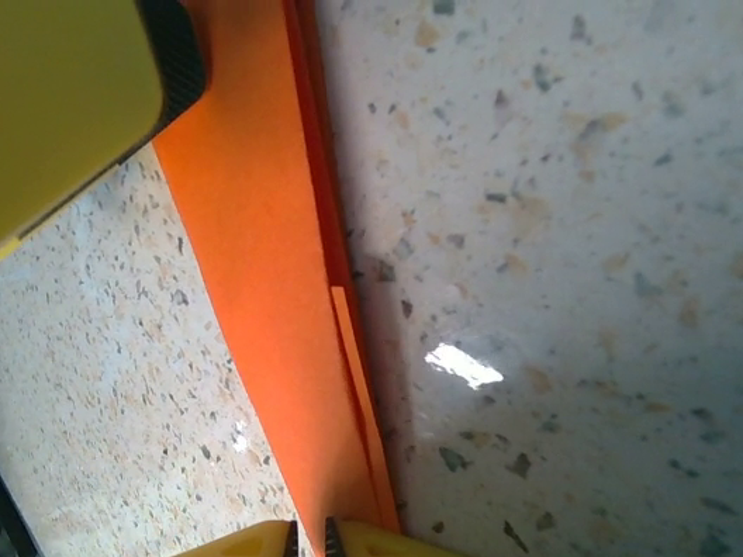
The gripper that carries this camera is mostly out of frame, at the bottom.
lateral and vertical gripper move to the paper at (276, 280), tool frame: left 6 millimetres, up 41 millimetres
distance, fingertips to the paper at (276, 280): 45 millimetres
